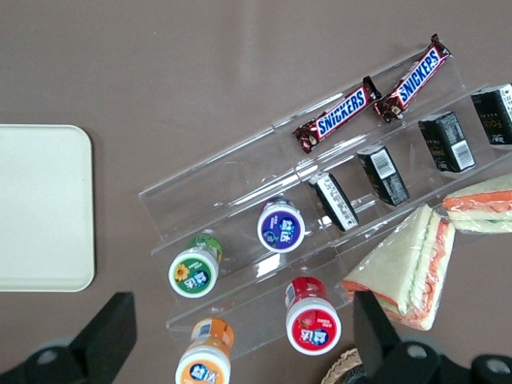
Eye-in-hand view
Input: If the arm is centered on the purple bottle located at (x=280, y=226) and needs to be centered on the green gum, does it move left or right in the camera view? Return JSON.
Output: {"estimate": "left"}
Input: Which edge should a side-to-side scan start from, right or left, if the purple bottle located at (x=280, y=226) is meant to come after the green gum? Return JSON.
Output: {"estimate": "left"}
